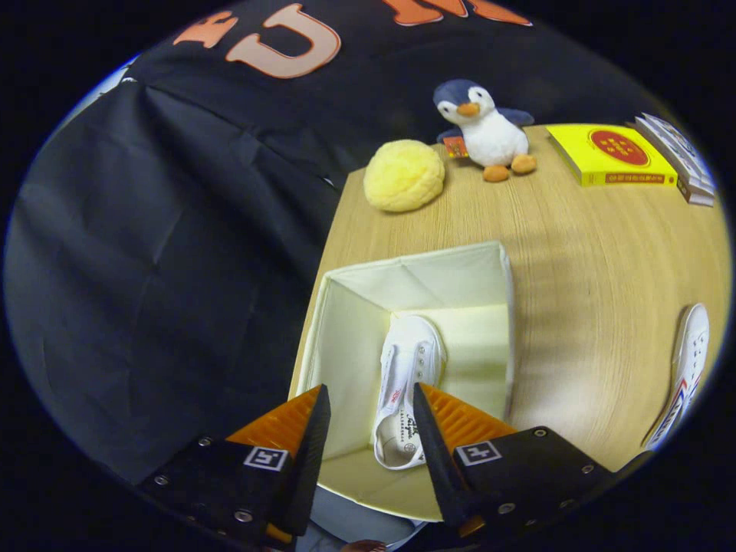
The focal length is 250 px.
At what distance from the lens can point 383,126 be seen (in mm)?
655

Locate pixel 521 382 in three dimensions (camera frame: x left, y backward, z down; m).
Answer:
(-0.191, -0.243, 0.148)

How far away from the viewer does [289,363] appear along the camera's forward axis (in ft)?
3.301

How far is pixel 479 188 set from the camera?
1.335 ft

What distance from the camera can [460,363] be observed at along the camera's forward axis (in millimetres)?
287

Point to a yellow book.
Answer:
(610, 155)

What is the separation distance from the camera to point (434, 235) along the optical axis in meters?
0.429

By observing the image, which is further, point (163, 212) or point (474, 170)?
point (163, 212)

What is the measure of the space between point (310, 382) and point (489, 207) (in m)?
0.403

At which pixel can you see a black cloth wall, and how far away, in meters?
(158,254), 0.610 meters

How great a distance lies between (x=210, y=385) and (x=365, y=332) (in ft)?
2.585

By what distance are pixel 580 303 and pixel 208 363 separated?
1030 millimetres

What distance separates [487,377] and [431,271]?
17.1cm

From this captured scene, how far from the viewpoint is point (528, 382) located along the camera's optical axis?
23.8 centimetres

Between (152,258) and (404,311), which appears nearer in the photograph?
(404,311)

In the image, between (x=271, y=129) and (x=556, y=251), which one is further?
(x=271, y=129)

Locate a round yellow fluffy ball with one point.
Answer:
[403, 175]

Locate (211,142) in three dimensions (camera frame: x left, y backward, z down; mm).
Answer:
(553, -647, -558)

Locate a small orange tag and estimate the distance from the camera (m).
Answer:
(456,146), 0.388 m

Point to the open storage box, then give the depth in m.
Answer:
(335, 336), 0.274 m

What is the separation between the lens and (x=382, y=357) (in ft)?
1.048

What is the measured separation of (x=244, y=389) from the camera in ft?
2.658

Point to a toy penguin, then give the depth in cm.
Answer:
(486, 129), 31.5 cm
